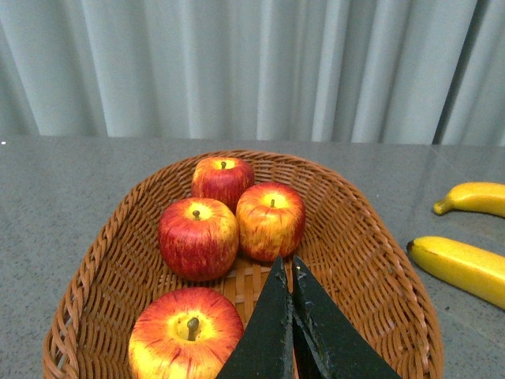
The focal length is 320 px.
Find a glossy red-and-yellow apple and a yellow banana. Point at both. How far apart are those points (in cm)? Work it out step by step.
Glossy red-and-yellow apple: pixel (271, 208), depth ≈ 28.1 cm
Yellow banana: pixel (469, 268), depth ≈ 28.2 cm
Gap across the image ≈ 18.8 cm
Depth gap = 28.2 - 28.1 = 0.1 cm
Distance = sqrt(gap across the image^2 + depth gap^2) = sqrt(18.8^2 + 0.1^2) = 18.8 cm
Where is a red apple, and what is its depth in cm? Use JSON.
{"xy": [197, 228], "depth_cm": 25.2}
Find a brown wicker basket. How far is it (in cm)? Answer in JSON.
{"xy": [349, 250], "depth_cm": 28.7}
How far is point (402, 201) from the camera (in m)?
0.435
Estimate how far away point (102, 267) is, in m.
0.237
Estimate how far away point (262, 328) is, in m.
0.068
